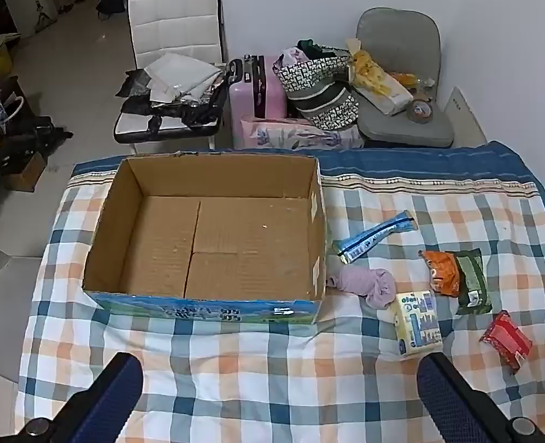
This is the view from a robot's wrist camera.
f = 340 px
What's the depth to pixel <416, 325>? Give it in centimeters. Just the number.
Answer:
45
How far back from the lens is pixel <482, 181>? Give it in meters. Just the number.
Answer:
0.63
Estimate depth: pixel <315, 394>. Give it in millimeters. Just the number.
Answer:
430
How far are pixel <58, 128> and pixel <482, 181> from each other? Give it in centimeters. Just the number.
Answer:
217
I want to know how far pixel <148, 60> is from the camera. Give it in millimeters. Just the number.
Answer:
1310
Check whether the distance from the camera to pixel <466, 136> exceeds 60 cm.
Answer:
yes
